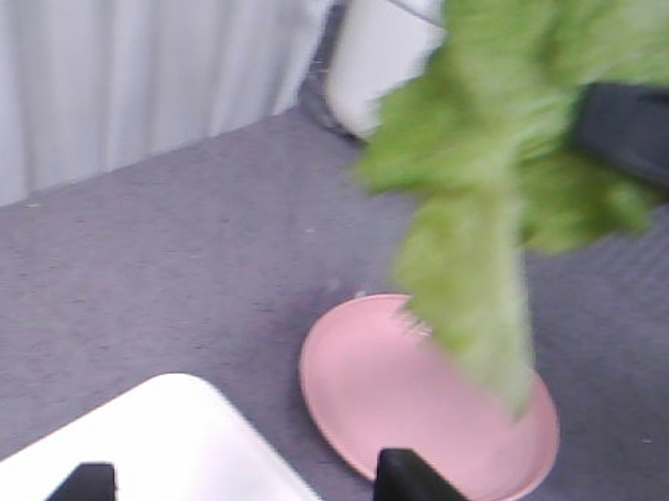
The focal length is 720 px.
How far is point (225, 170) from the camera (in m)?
0.748
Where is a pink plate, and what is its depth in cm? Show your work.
Position in the image: (380, 387)
Edge pixels: (307, 339), (542, 480)
Size in pixels = sqrt((542 - 307)^2 + (480 - 339)^2) = 274 px
Actual size: about 19.8 cm
Depth = focal length * actual size / size in pixels = 720 * 19.8 / 274 = 52.0 cm
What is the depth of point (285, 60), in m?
0.799
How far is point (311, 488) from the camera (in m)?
0.512
